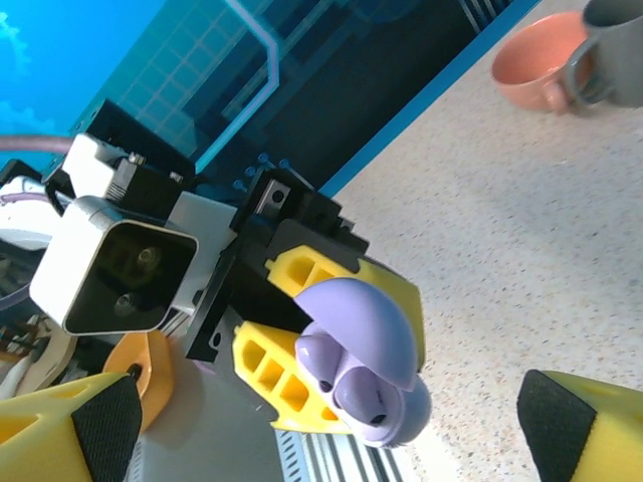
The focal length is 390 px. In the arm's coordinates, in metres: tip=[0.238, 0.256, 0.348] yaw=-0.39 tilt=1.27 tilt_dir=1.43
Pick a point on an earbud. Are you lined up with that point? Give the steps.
Earbud: at (317, 351)
Where the gripper would land if lowered straight down: (376, 413)
Error right in the picture ≈ -0.014 m
Error up in the picture ≈ 0.019 m
Picture right, in the arm's axes = (cos(yaw), sin(yaw)) = (cos(-0.39), sin(-0.39)) = (0.925, -0.380)
Picture up, in the arm's axes = (-sin(yaw), cos(yaw)) = (0.380, 0.925)
Move = error right × picture right + error up × picture up = -0.014 × (0.925, -0.380) + 0.019 × (0.380, 0.925) = (-0.006, 0.023) m
Goal = tip + move = (0.238, 0.256) + (-0.006, 0.023) = (0.232, 0.279) m
Distance to move = √((-0.006)² + 0.023²) = 0.024 m
Lined up (within 0.02 m)? 0.024 ≥ 0.02, so no
